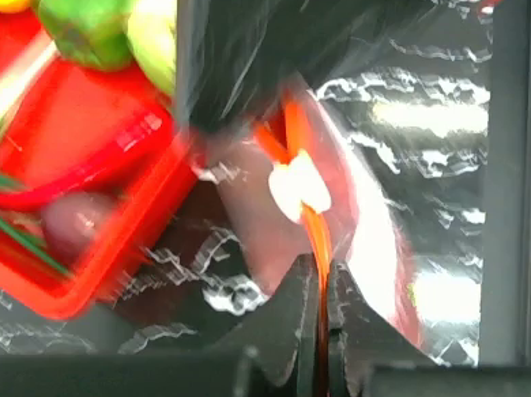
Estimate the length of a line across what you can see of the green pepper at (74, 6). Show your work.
Real size ~ 6.8 cm
Edges: (40, 0), (127, 17)
Apparent size = sqrt((127 - 40)**2 + (17 - 0)**2) = 89 px
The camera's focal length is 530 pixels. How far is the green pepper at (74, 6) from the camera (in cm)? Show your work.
Distance from the camera = focal length * real size / apparent size = 530 * 6.8 / 89 = 40.5 cm
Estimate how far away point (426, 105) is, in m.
0.443
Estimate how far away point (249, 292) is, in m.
0.408
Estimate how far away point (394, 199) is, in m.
0.422
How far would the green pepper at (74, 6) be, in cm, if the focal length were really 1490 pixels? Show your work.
Distance from the camera = focal length * real size / apparent size = 1490 * 6.8 / 89 = 113.8 cm
